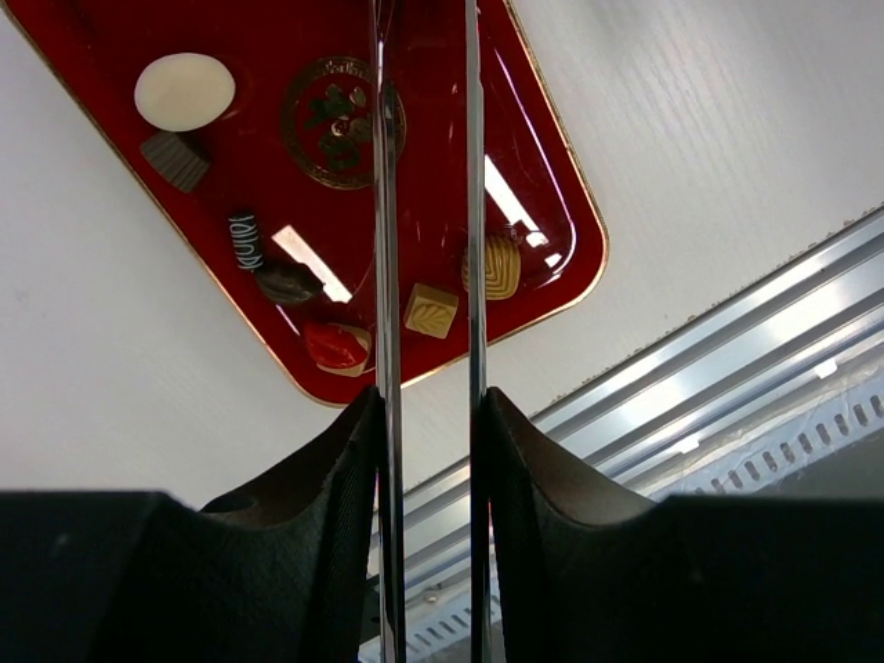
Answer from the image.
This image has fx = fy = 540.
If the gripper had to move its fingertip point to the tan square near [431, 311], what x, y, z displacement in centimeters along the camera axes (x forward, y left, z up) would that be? (11.5, 0.2, 2.9)
